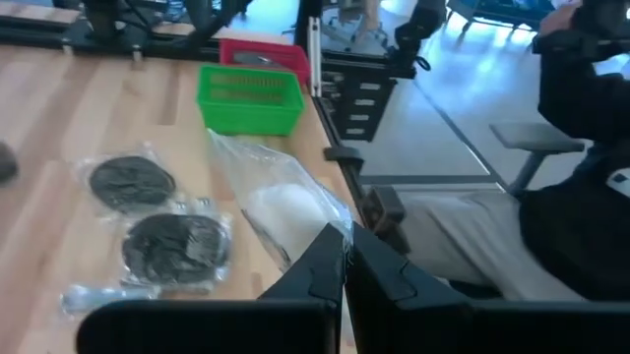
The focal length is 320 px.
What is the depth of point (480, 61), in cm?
367.3
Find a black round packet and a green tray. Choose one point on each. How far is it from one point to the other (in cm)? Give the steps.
Black round packet: at (164, 234), depth ≈ 30.7 cm
Green tray: at (250, 114), depth ≈ 45.3 cm
Difference across the image ≈ 15.5 cm
Depth difference = 45.3 - 30.7 = 14.6 cm
Distance = √(difference across the image² + depth difference²) = √(15.5² + 14.6²) = 21.3 cm
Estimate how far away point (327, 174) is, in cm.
45.4
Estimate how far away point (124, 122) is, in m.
0.450
